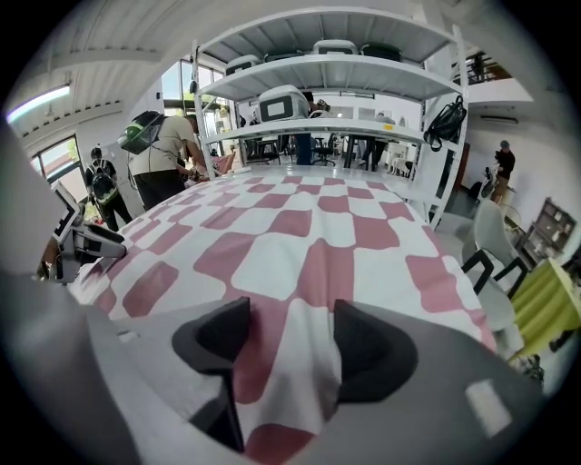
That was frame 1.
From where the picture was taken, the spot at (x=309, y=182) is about sixteen inches away.
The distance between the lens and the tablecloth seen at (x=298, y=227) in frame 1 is eight inches.
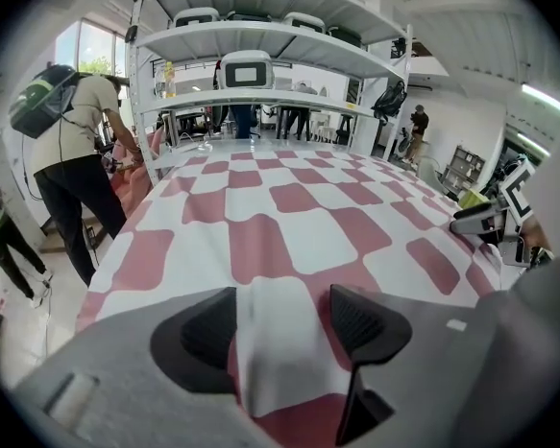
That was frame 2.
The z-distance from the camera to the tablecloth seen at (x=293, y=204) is eight inches.
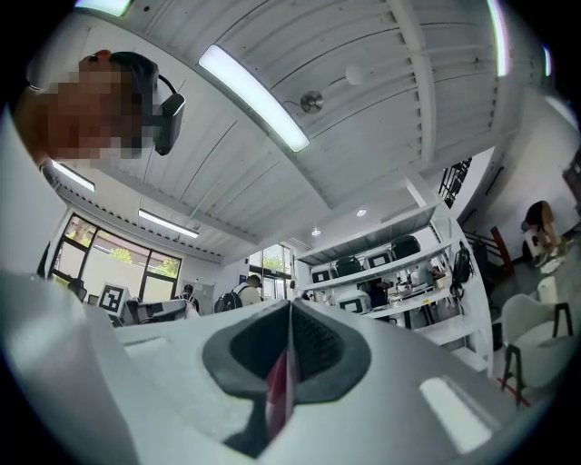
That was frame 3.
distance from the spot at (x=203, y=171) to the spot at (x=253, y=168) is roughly thirty-one inches
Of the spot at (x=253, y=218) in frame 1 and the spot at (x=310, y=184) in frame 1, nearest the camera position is the spot at (x=253, y=218) in frame 1.
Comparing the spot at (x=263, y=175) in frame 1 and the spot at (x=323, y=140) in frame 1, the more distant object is the spot at (x=323, y=140) in frame 1.
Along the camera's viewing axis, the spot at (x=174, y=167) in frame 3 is sixty-three inches out.
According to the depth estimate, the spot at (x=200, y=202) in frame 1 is fourteen inches from the camera.
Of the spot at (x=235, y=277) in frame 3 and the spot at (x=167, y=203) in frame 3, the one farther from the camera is the spot at (x=235, y=277) in frame 3.
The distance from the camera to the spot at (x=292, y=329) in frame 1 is four inches.
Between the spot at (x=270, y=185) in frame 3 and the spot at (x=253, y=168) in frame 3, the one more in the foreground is the spot at (x=253, y=168) in frame 3.
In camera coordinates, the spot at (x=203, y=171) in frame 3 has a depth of seventy inches.
